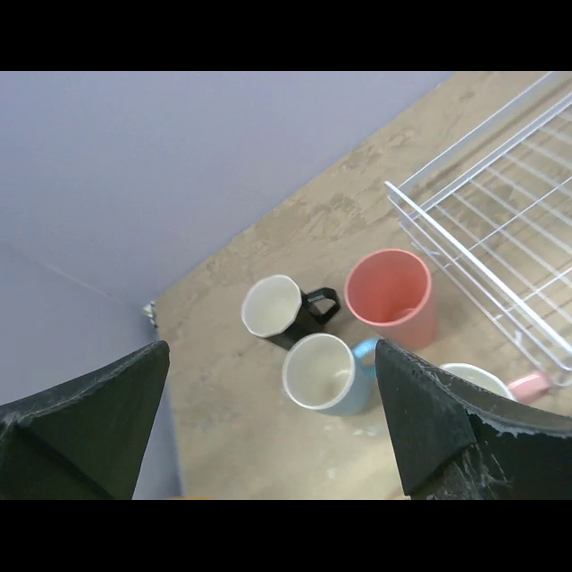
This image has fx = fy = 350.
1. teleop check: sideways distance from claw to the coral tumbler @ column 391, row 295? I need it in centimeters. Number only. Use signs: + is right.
13.1
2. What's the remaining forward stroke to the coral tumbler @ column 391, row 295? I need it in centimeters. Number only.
19.1
